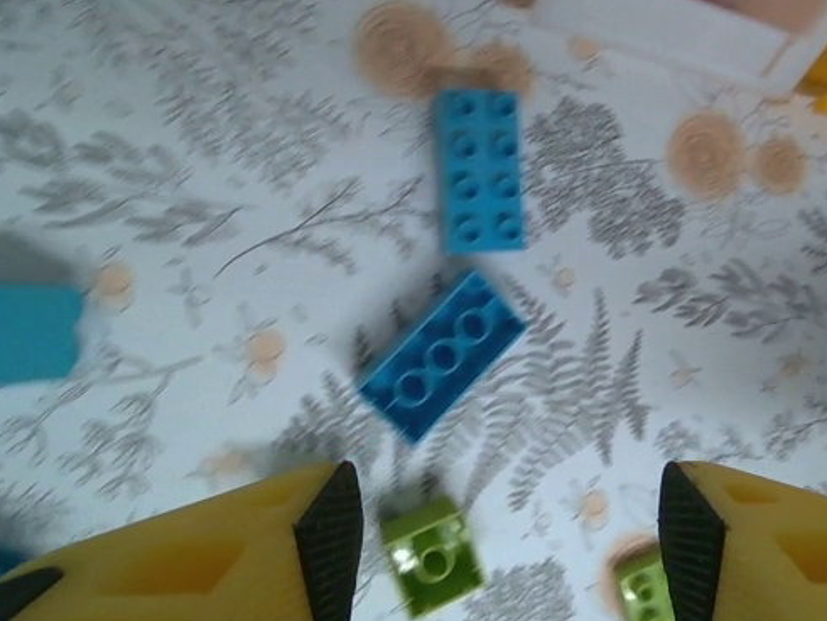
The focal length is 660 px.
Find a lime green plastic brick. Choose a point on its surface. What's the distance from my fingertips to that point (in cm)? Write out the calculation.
Where the fingertips would meet: pixel (511, 493), depth ≈ 9.4 cm
Lime green plastic brick: pixel (427, 542), depth ≈ 24.6 cm
Forward = object depth - fingertip depth = 24.6 - 9.4 = 15.2 cm
Right of the fingertips ≈ -2.8 cm
Down from the fingertips ≈ 7.5 cm
Distance = sqrt(forward^2 + right^2 + down^2) = sqrt(15.2^2 + (-2.8)^2 + 7.5^2) = 17.2 cm
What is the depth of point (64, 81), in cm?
23.1
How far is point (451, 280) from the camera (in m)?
0.271
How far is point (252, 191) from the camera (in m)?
0.249
